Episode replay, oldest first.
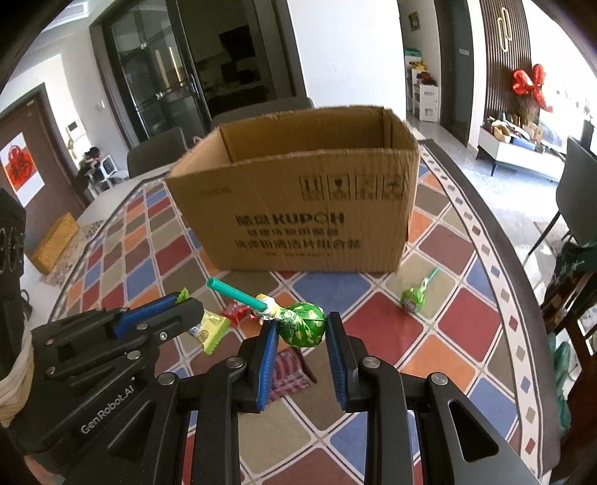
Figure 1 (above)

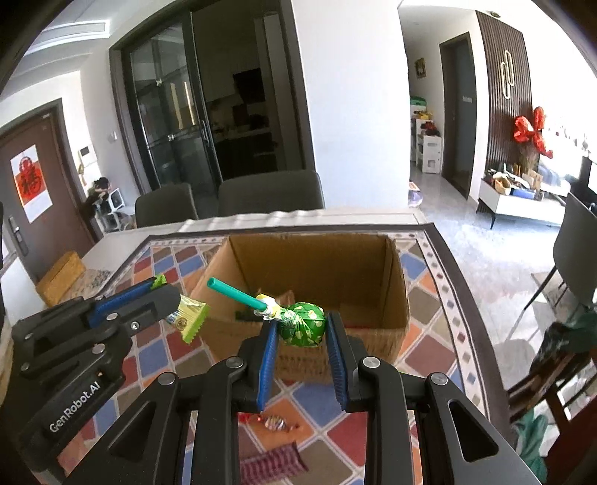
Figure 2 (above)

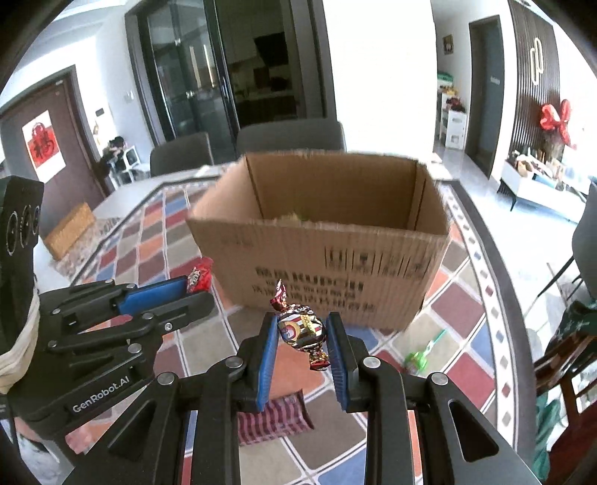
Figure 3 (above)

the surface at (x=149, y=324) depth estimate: 8.9 centimeters
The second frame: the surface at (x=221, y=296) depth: 30.5 centimeters
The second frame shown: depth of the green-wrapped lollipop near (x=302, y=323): 10.7 centimeters
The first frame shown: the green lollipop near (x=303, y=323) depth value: 10.7 centimeters
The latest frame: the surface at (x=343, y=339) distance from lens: 8.8 centimeters
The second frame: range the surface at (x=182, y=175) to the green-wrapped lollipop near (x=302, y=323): 195.1 centimeters
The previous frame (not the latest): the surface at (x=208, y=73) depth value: 246.2 centimeters
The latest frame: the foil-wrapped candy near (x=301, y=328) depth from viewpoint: 10.4 centimeters
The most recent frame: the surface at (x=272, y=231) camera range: 17.4 centimeters
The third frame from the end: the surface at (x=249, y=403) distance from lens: 6.1 centimeters
